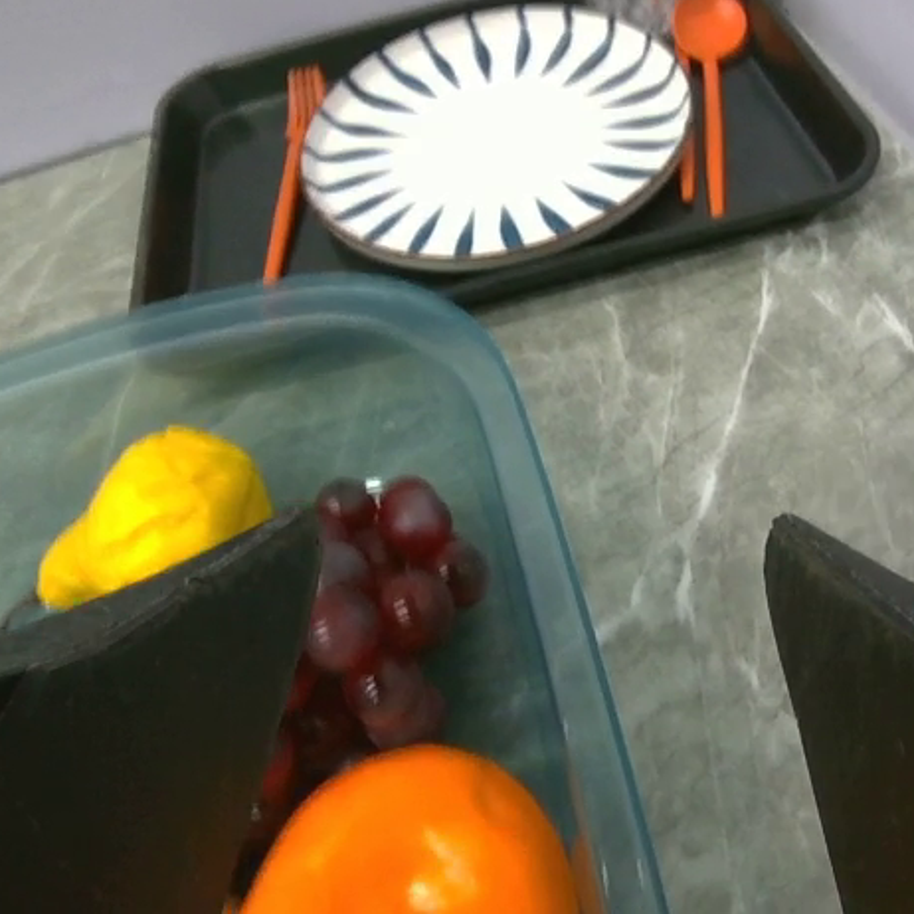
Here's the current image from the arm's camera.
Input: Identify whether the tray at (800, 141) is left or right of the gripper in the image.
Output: right
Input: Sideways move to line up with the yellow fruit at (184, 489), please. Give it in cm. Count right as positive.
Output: -11.3
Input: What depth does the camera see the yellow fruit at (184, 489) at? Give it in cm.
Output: 24.1
